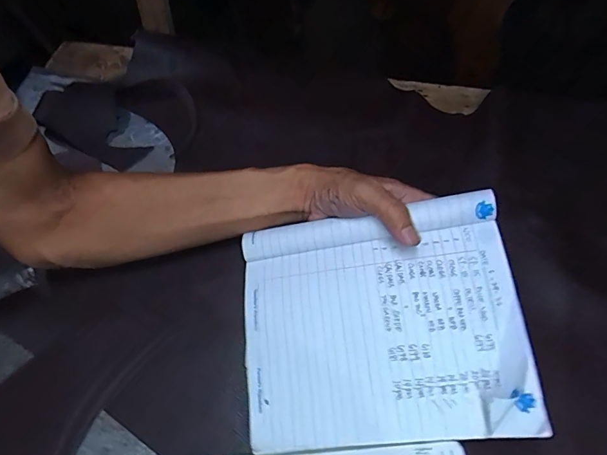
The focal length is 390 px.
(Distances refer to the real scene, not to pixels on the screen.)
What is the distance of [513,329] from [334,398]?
142mm

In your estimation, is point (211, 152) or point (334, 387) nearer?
point (334, 387)

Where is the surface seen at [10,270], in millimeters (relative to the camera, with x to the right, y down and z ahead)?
(-272, 40, 352)

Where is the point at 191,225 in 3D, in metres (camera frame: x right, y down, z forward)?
(-0.100, -0.002, 0.345)

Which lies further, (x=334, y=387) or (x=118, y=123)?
(x=118, y=123)

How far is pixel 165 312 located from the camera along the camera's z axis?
35.0cm

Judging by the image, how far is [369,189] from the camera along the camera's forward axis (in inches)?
12.17

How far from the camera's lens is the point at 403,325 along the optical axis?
0.305 meters

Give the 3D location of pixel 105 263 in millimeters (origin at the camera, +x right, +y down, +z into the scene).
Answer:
(-173, 31, 336)

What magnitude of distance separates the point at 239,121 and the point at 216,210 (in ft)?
0.543

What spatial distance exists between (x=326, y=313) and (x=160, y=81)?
35.3 cm

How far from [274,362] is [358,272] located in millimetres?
100

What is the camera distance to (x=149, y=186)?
1.103ft

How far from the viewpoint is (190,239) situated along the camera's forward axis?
351 millimetres

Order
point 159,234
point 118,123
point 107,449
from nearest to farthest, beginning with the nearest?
point 107,449 < point 159,234 < point 118,123

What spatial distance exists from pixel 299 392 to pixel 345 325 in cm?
6.4

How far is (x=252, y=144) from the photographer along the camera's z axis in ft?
1.548

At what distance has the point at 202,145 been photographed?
0.473m

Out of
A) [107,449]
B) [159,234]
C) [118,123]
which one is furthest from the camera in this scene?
[118,123]

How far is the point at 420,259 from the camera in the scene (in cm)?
31.7

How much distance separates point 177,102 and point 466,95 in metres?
0.369

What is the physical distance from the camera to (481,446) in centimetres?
28.6

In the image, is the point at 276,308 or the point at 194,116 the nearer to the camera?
the point at 276,308
